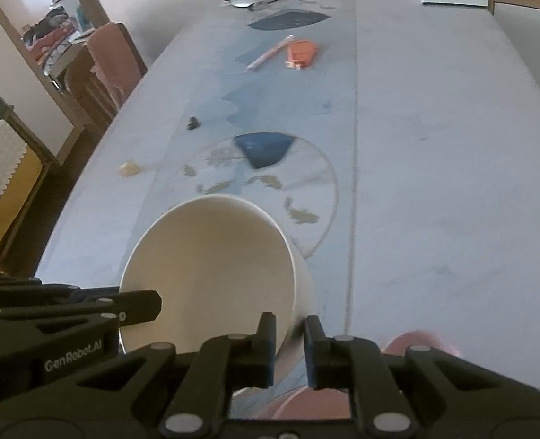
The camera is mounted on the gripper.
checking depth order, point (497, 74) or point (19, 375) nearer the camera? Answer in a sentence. I'd say point (19, 375).
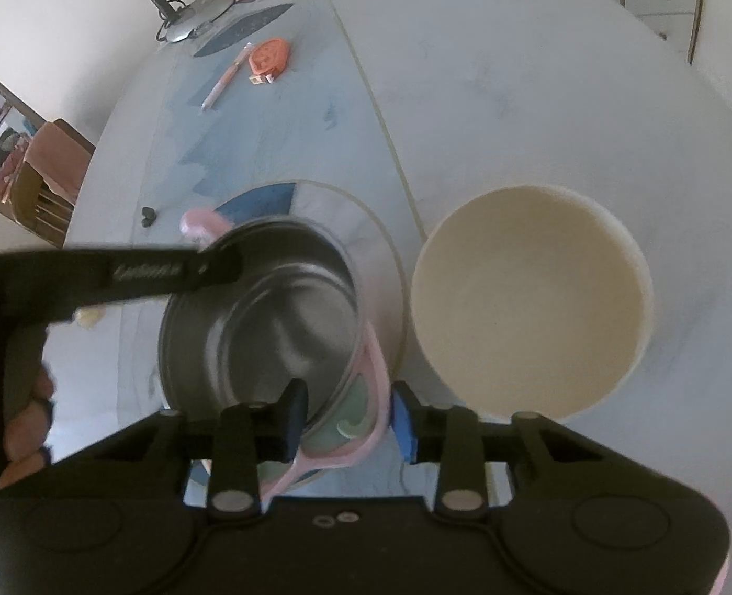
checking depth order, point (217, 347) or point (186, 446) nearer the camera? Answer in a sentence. I'd say point (186, 446).
